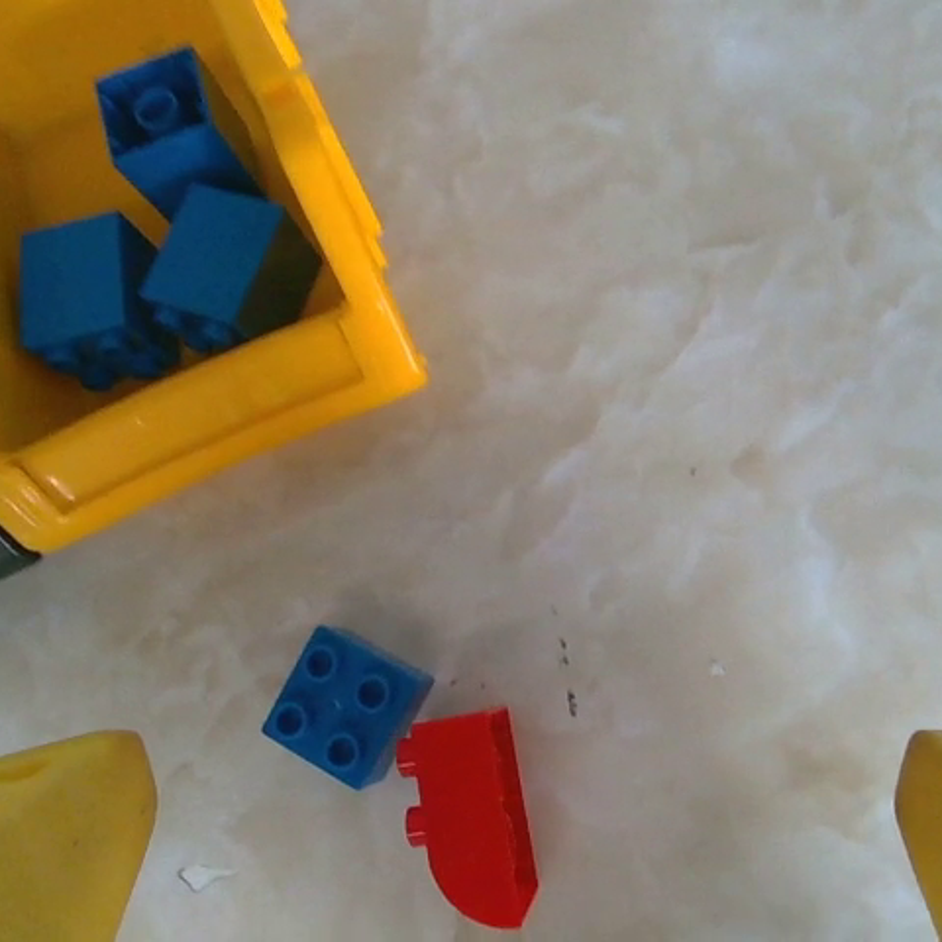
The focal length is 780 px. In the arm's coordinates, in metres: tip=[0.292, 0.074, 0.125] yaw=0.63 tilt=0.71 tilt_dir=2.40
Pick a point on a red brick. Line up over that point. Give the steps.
Red brick: at (468, 815)
Going straight down, the gripper lands at: (599, 716)
Gap right in the picture ≈ -0.028 m
Gap up in the picture ≈ -0.020 m
Picture right, in the arm's axes = (cos(yaw), sin(yaw)) = (cos(0.63), sin(0.63)) = (0.808, 0.589)
Picture up, in the arm's axes = (-sin(yaw), cos(yaw)) = (-0.589, 0.808)
Move = gap right * picture right + gap up * picture up = -0.028 * (0.808, 0.589) + (-0.020) * (-0.589, 0.808) = (-0.011, -0.033) m
Goal = tip + move = (0.292, 0.074) + (-0.011, -0.033) = (0.281, 0.041) m
Distance to move = sqrt((-0.011)^2 + (-0.033)^2) = 0.035 m
Already lined up (within 0.02 m)? 0.035 >= 0.02, so no
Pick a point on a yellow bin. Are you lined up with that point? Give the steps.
Yellow bin: at (209, 422)
Going straight down, the gripper lands at: (599, 716)
Gap right in the picture ≈ -0.099 m
Gap up in the picture ≈ 0.077 m
Picture right, in the arm's axes = (cos(yaw), sin(yaw)) = (cos(0.63), sin(0.63)) = (0.808, 0.589)
Picture up, in the arm's axes = (-sin(yaw), cos(yaw)) = (-0.589, 0.808)
Move = gap right * picture right + gap up * picture up = -0.099 * (0.808, 0.589) + 0.077 * (-0.589, 0.808) = (-0.125, 0.004) m
Goal = tip + move = (0.292, 0.074) + (-0.125, 0.004) = (0.167, 0.078) m
Distance to move = sqrt((-0.125)^2 + 0.004^2) = 0.125 m
Lined up (within 0.02 m)? 0.125 >= 0.02, so no
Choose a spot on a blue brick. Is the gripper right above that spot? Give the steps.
Blue brick: at (348, 701)
Going straight down, the gripper lands at: (599, 716)
Gap right in the picture ≈ -0.063 m
Gap up in the picture ≈ 0.005 m
Picture right, in the arm's axes = (cos(yaw), sin(yaw)) = (cos(0.63), sin(0.63)) = (0.808, 0.589)
Picture up, in the arm's axes = (-sin(yaw), cos(yaw)) = (-0.589, 0.808)
Move = gap right * picture right + gap up * picture up = -0.063 * (0.808, 0.589) + 0.005 * (-0.589, 0.808) = (-0.054, -0.033) m
Goal = tip + move = (0.292, 0.074) + (-0.054, -0.033) = (0.238, 0.041) m
Distance to move = sqrt((-0.054)^2 + (-0.033)^2) = 0.063 m
Lined up (within 0.02 m)? 0.063 >= 0.02, so no
